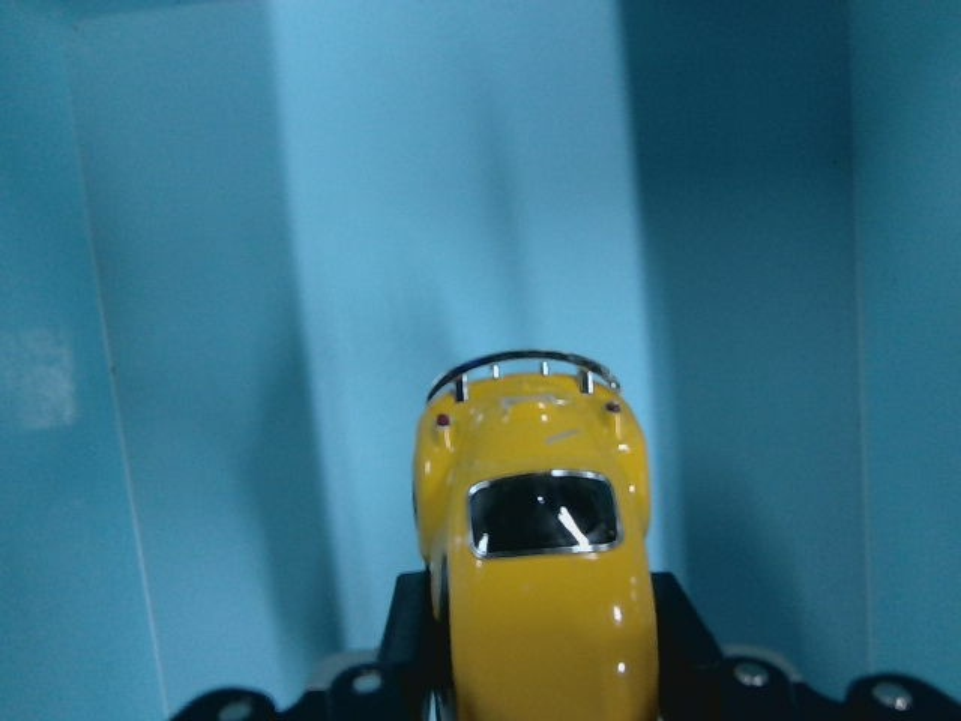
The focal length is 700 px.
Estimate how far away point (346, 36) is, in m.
0.197
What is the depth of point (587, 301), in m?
0.205
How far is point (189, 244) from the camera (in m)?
0.202
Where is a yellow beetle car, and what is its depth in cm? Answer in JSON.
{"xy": [532, 488], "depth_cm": 13.3}
